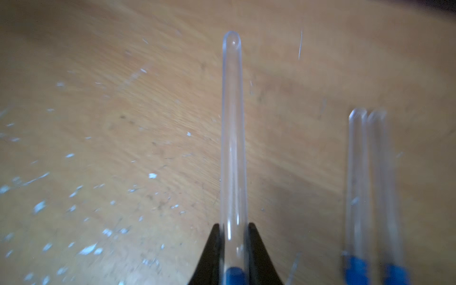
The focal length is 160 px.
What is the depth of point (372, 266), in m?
0.134
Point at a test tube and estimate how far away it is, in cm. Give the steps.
Pixel: (357, 212)
Endpoints: (346, 196), (369, 196)
Span in pixels = 369 - 346 = 23 px
Actual span ≈ 2.1 cm
Depth = focal length * actual span / span in pixels = 160 * 2.1 / 23 = 14.6 cm
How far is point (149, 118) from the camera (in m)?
0.195
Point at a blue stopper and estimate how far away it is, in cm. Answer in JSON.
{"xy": [357, 272], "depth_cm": 13.0}
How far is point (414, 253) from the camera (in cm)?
13.6
